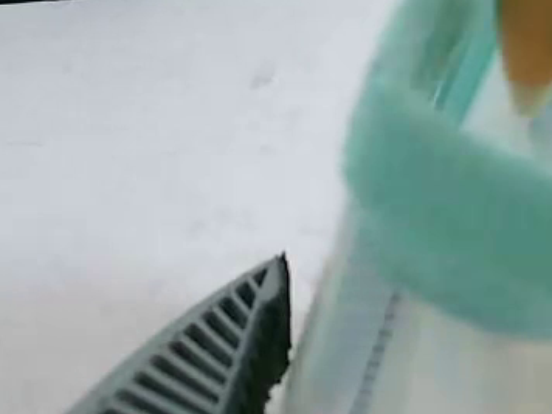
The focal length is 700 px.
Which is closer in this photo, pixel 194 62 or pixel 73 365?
pixel 73 365

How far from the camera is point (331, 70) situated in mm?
369

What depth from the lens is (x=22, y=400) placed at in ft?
0.824

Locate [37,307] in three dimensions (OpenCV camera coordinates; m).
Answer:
(-0.088, 0.037, 0.274)

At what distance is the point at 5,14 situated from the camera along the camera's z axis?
14.94 inches

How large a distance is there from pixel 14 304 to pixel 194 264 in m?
0.067

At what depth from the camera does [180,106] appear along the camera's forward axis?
347mm

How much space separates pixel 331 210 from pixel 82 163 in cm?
11.2

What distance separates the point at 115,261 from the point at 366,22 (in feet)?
0.667

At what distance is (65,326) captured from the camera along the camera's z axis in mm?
270

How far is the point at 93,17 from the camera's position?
38.5 centimetres

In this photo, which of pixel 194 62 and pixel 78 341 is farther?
pixel 194 62

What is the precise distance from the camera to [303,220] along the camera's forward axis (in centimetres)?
30.6

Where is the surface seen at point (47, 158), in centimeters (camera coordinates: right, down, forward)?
(-10.1, -2.2, 32.1)

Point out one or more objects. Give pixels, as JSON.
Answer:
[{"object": "open teal pouch", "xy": [523, 234]}]

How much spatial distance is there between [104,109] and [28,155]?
0.140 feet

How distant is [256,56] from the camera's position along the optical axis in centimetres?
37.5
